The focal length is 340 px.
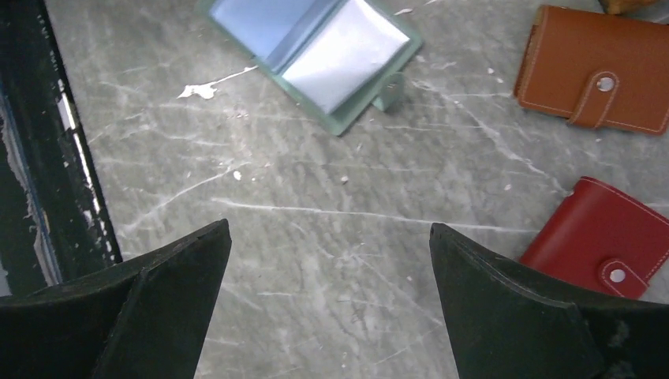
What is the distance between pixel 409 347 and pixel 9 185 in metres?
0.404

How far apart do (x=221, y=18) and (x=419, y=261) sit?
26.5 centimetres

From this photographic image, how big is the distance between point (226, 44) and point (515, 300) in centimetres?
30.3

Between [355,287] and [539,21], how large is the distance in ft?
0.825

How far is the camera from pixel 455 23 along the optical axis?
0.895ft

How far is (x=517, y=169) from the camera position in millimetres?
271

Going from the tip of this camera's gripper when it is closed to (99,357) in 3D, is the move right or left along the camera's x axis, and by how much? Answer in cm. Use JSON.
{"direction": "left", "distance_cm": 4.4}

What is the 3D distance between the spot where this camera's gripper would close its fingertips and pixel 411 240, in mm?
151

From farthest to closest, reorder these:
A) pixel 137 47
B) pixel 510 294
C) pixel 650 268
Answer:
pixel 137 47, pixel 650 268, pixel 510 294

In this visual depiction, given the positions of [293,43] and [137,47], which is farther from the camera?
[137,47]

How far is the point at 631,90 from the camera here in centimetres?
24.2

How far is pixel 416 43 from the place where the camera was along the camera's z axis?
0.910 feet

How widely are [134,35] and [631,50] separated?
40.4 centimetres

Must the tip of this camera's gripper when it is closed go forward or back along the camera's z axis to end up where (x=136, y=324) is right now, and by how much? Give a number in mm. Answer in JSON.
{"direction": "back", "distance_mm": 67}

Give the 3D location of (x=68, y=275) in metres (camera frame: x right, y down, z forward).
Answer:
(-0.263, 0.085, 0.326)

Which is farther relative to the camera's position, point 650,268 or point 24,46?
point 24,46

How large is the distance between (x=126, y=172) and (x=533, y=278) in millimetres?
341

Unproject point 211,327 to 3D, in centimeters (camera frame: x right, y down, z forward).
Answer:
(-11.8, 12.7, 31.1)

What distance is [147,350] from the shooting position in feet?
0.285

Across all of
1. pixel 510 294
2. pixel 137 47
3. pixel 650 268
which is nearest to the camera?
pixel 510 294

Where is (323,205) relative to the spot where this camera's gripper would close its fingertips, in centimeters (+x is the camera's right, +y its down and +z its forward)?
(-0.9, -0.4, 14.3)

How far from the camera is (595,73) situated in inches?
9.50

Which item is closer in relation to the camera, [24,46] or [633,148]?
[633,148]

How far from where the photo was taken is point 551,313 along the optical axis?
0.063 metres

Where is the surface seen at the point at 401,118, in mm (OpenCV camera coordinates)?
(50, -57, 281)

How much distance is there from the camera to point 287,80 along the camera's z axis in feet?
0.958

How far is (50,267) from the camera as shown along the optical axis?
12.85 inches
